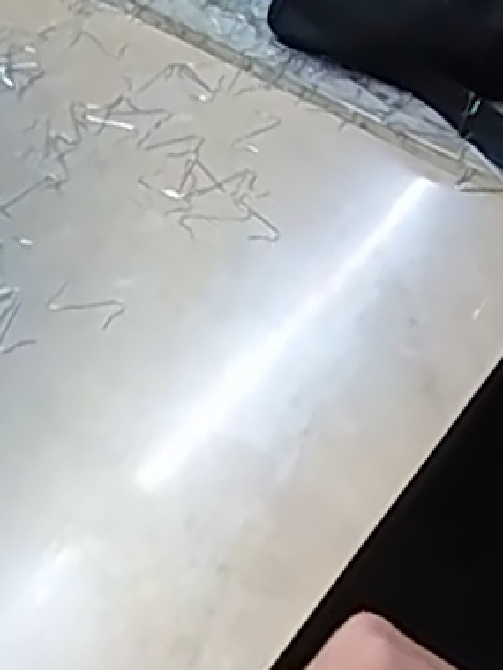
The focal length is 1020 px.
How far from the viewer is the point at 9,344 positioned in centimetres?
47.1

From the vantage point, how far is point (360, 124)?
22.14 inches

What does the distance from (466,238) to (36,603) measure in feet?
0.857

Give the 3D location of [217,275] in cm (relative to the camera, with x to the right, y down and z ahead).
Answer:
(-1.6, -3.0, 49.3)

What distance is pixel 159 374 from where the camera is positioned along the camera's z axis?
461mm

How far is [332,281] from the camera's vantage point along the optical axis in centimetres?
49.2

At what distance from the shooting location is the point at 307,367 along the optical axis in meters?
0.463

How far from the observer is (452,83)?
0.552 m

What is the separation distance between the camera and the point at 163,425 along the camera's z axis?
445mm

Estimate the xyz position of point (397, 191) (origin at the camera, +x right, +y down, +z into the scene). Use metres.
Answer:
(0.078, -0.077, 0.530)

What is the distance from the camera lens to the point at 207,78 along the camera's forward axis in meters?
0.584

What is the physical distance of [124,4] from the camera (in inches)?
24.88

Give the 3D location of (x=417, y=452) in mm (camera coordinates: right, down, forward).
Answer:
(69, 48, 427)
